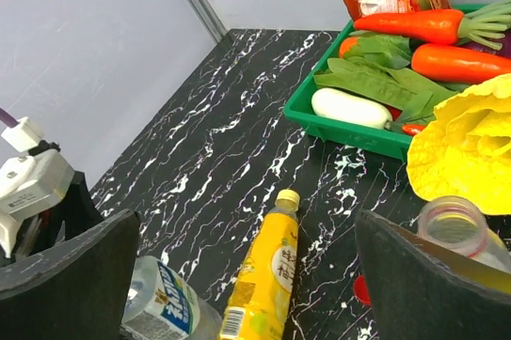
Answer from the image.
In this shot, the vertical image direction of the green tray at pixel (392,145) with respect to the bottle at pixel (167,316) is up.
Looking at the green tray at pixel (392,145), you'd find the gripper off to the left in this shot.
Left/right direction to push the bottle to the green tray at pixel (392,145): right.
